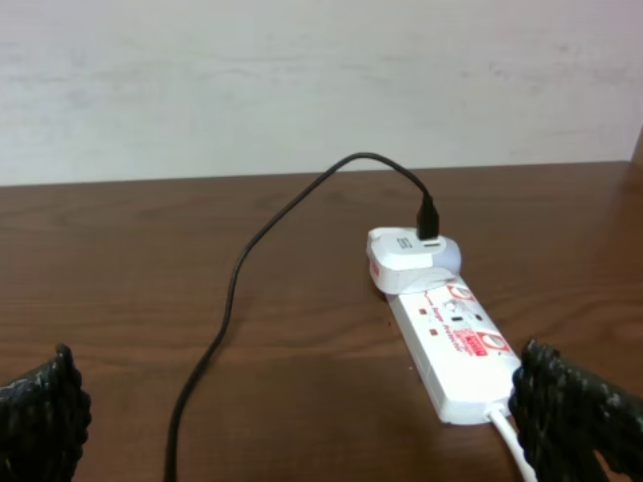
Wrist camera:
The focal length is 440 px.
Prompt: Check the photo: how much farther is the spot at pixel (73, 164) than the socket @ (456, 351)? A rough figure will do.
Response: roughly 11 inches

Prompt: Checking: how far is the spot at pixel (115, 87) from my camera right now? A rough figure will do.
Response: roughly 21 inches

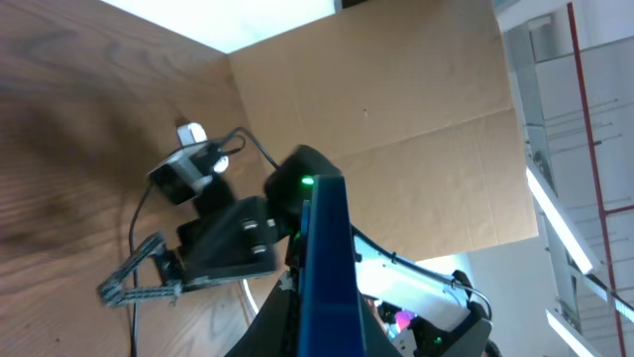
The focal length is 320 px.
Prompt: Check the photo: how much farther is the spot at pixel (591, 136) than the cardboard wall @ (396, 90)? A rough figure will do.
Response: roughly 73 inches

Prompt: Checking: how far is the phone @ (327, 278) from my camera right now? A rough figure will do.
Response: roughly 3 inches

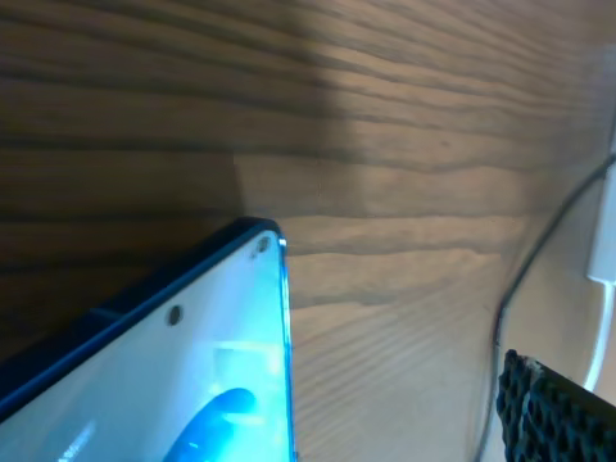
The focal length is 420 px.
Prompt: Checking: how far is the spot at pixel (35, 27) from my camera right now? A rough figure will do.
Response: roughly 3 inches

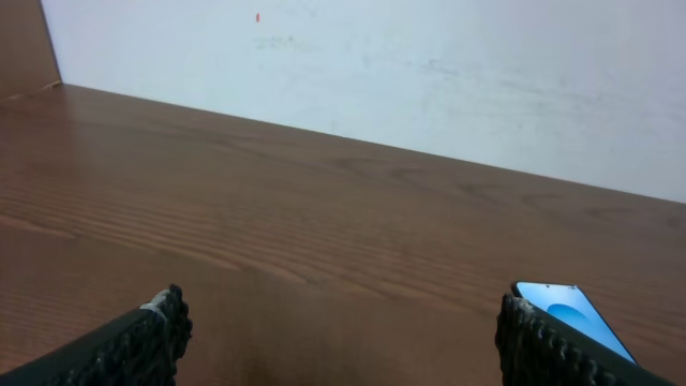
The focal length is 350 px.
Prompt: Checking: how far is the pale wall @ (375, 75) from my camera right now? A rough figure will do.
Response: roughly 22 inches

